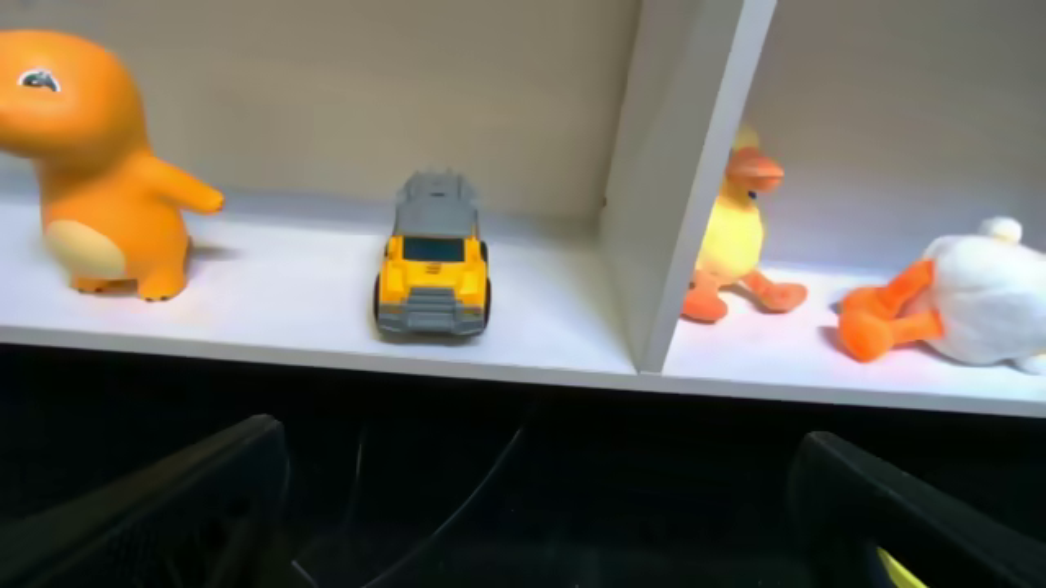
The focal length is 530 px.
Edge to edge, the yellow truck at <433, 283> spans 53 mm.
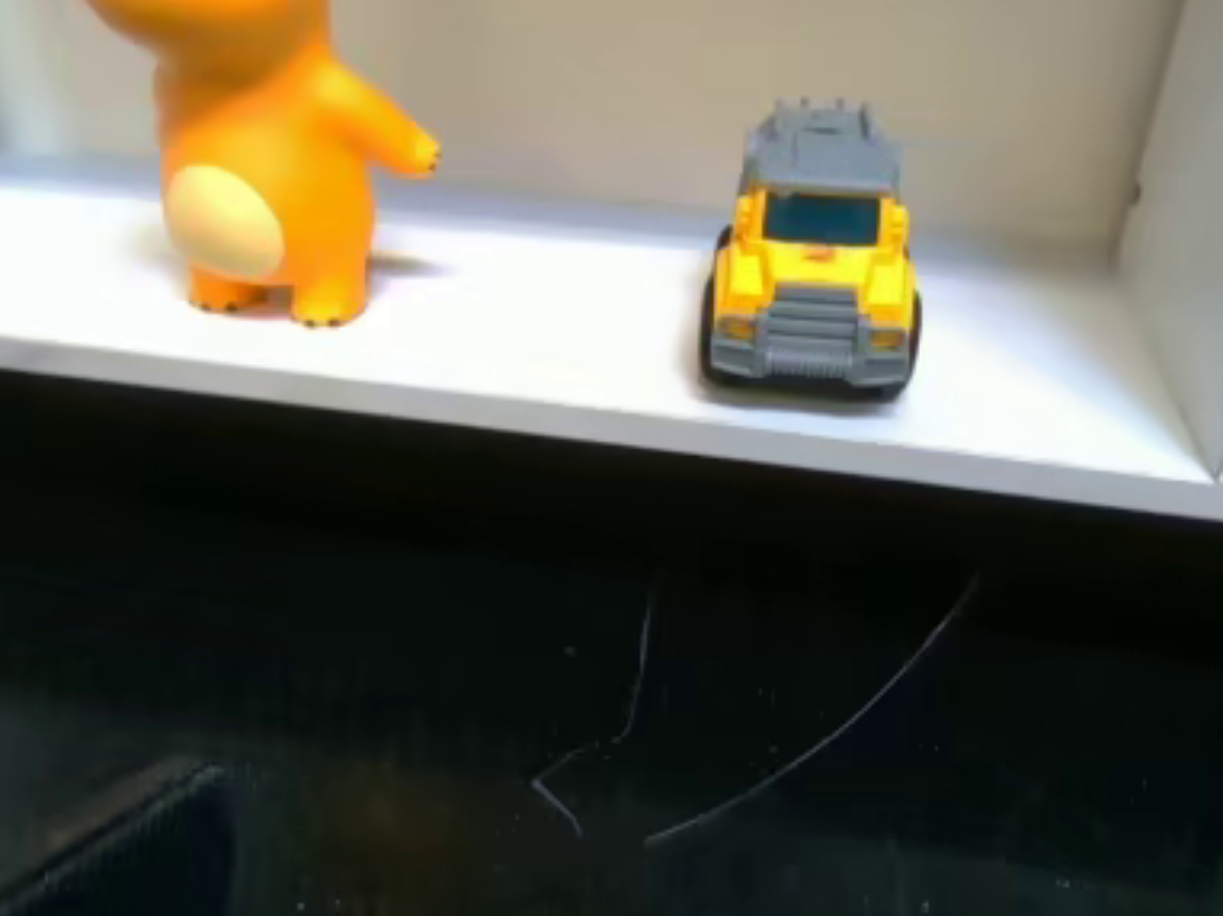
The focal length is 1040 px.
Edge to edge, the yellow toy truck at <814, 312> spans 53 mm.
